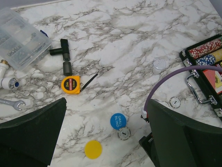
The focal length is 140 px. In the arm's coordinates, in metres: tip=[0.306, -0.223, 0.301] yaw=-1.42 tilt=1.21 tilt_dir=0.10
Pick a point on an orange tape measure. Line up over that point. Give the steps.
Orange tape measure: at (71, 84)
Spot straight below the gripper: (97, 121)
Offset right in the picture: about -0.085 m
Offset up in the picture: about 0.108 m
Picture right, in the arm's axes = (cos(yaw), sin(yaw)) = (cos(-1.42), sin(-1.42)) = (0.150, -0.989)
Picture up, in the arm's axes = (-sin(yaw), cos(yaw)) = (0.989, 0.150)
Move = offset right * picture right + offset up * picture up = -0.085 * (0.150, -0.989) + 0.108 * (0.989, 0.150) = (0.094, 0.100) m
New position = tip + move = (0.306, -0.223) + (0.094, 0.100) = (0.400, -0.123) m
Distance to move = sqrt(0.094^2 + 0.100^2) = 0.137 m
Lined up to begin with (within 0.02 m)? 0.137 >= 0.02, so no
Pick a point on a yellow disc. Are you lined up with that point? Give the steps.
Yellow disc: at (93, 149)
Spot straight below the gripper: (97, 121)
Offset right in the picture: about -0.011 m
Offset up in the picture: about -0.077 m
Picture right, in the arm's axes = (cos(yaw), sin(yaw)) = (cos(-1.42), sin(-1.42)) = (0.150, -0.989)
Picture up, in the arm's axes = (-sin(yaw), cos(yaw)) = (0.989, 0.150)
Move = offset right * picture right + offset up * picture up = -0.011 * (0.150, -0.989) + (-0.077) * (0.989, 0.150) = (-0.078, -0.001) m
New position = tip + move = (0.306, -0.223) + (-0.078, -0.001) = (0.228, -0.224) m
Distance to move = sqrt((-0.078)^2 + (-0.001)^2) = 0.078 m
Lined up (within 0.02 m)? 0.078 >= 0.02, so no
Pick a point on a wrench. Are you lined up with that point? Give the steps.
Wrench: at (12, 103)
Spot straight below the gripper: (97, 121)
Offset right in the picture: about -0.254 m
Offset up in the picture: about 0.051 m
Picture right, in the arm's axes = (cos(yaw), sin(yaw)) = (cos(-1.42), sin(-1.42)) = (0.150, -0.989)
Picture up, in the arm's axes = (-sin(yaw), cos(yaw)) = (0.989, 0.150)
Move = offset right * picture right + offset up * picture up = -0.254 * (0.150, -0.989) + 0.051 * (0.989, 0.150) = (0.012, 0.259) m
New position = tip + move = (0.306, -0.223) + (0.012, 0.259) = (0.318, 0.036) m
Distance to move = sqrt(0.012^2 + 0.259^2) = 0.259 m
Lined up (within 0.02 m)? 0.259 >= 0.02, so no
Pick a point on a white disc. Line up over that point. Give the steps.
White disc: at (159, 63)
Spot straight below the gripper: (97, 121)
Offset right in the picture: about 0.219 m
Offset up in the picture: about 0.206 m
Picture right, in the arm's axes = (cos(yaw), sin(yaw)) = (cos(-1.42), sin(-1.42)) = (0.150, -0.989)
Picture up, in the arm's axes = (-sin(yaw), cos(yaw)) = (0.989, 0.150)
Move = offset right * picture right + offset up * picture up = 0.219 * (0.150, -0.989) + 0.206 * (0.989, 0.150) = (0.237, -0.186) m
New position = tip + move = (0.306, -0.223) + (0.237, -0.186) = (0.543, -0.409) m
Distance to move = sqrt(0.237^2 + (-0.186)^2) = 0.301 m
Lined up to begin with (within 0.02 m)? 0.301 >= 0.02, so no
